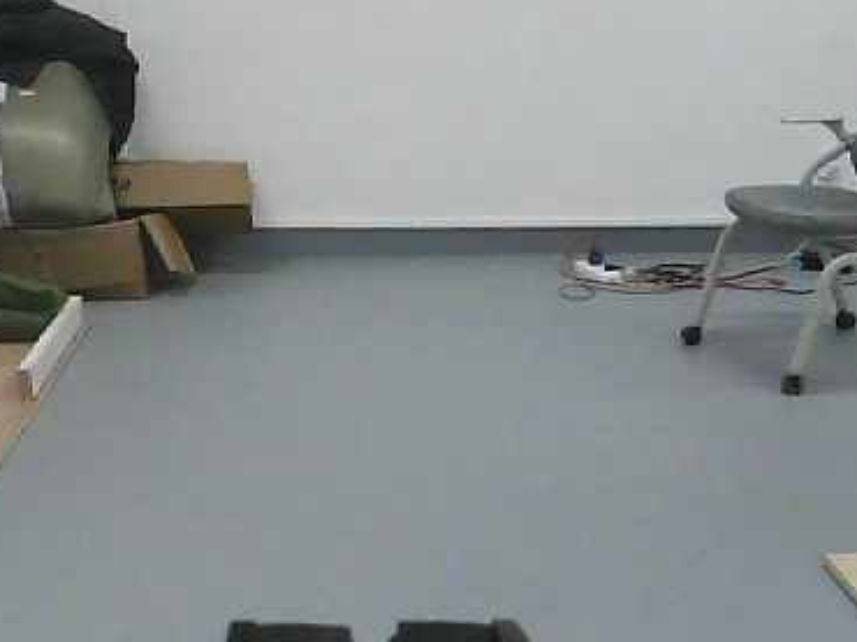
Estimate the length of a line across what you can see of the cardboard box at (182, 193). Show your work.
Real size ≈ 23.5 cm
Opposite edges: (182, 163), (182, 235)
Size in pixels = 235 - 163 = 72 px
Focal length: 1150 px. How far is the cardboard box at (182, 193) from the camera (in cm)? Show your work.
Depth = focal length * real size / size in pixels = 1150 * 23.5 / 72 = 375.3 cm
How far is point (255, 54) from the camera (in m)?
3.907
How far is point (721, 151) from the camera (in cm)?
407.4
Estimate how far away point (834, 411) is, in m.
2.735
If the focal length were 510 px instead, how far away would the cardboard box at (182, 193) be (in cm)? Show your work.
Depth = focal length * real size / size in pixels = 510 * 23.5 / 72 = 166.5 cm
